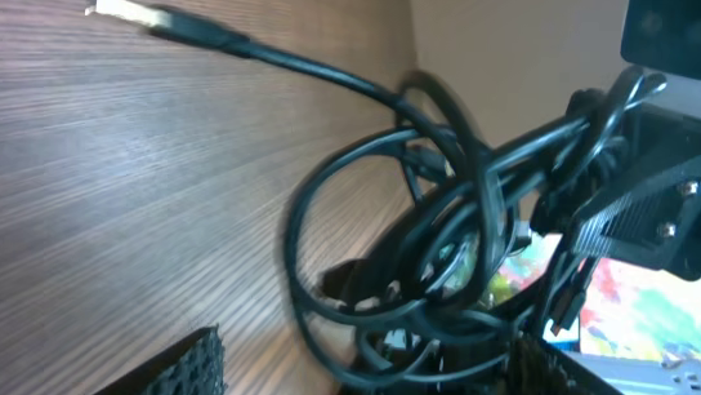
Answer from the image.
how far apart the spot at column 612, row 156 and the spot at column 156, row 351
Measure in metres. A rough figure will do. 0.25 metres
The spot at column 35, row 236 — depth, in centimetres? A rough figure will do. 18 centimetres
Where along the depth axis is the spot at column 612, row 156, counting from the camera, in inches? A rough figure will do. 7 inches
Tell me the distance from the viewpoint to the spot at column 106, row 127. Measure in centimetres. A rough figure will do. 21 centimetres
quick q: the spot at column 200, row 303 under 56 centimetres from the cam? yes
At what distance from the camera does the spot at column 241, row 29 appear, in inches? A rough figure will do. 12 inches
